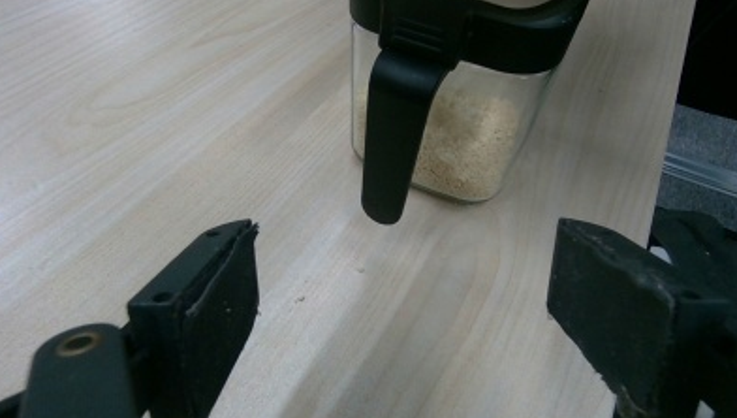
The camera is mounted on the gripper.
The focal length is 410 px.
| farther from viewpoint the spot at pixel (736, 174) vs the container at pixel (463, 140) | spot at pixel (736, 174) |
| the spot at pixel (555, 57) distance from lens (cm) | 11.8 |
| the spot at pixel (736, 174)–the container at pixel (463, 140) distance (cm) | 124.8 |
